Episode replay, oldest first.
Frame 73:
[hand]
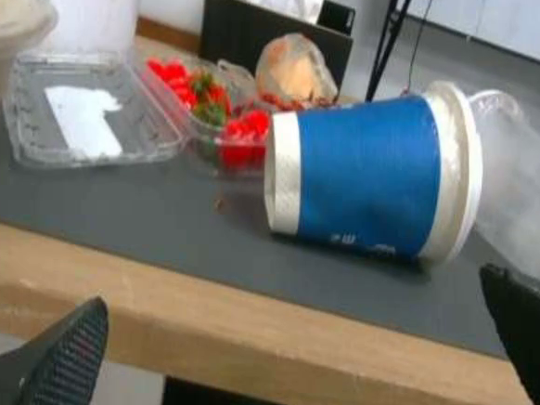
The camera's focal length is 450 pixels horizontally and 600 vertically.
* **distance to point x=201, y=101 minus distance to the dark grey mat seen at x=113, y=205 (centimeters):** 14
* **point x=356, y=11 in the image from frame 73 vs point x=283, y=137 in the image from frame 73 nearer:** point x=283, y=137 in the image from frame 73
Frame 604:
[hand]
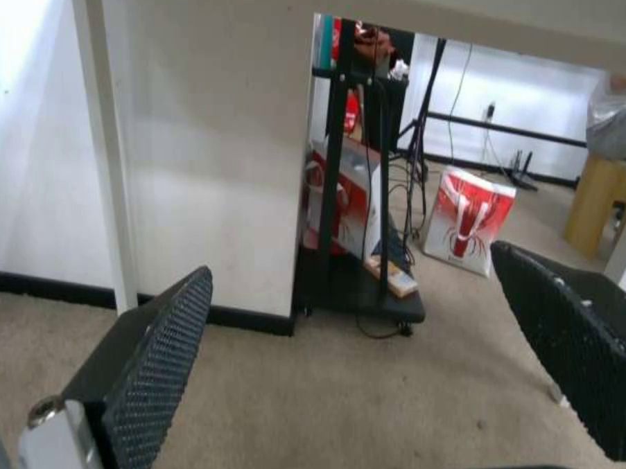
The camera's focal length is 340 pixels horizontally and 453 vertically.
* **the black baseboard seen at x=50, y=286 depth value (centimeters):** 96
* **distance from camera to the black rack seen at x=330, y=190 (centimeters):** 98
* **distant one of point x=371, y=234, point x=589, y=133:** point x=589, y=133
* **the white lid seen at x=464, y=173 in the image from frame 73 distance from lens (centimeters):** 25
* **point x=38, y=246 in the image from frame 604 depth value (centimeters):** 93
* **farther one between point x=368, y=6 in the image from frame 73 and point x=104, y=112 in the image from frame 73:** point x=368, y=6 in the image from frame 73
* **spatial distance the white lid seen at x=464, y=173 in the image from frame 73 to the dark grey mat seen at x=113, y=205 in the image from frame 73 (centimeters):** 19
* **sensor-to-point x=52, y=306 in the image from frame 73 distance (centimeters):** 18
